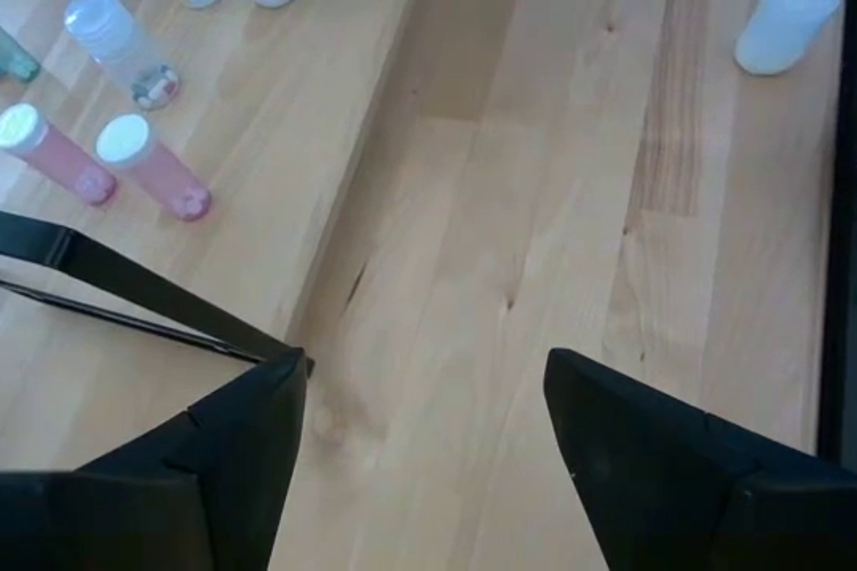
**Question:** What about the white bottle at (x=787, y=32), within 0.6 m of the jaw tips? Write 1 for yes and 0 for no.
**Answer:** 1

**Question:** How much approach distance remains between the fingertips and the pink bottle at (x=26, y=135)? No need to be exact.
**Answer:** about 16 cm

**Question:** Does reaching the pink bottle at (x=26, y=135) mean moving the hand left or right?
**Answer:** left

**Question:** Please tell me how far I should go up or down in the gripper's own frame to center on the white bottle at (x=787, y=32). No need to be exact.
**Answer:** up: 9 cm

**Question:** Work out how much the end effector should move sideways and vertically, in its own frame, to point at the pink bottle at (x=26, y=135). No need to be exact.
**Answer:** left: 18 cm, up: 4 cm

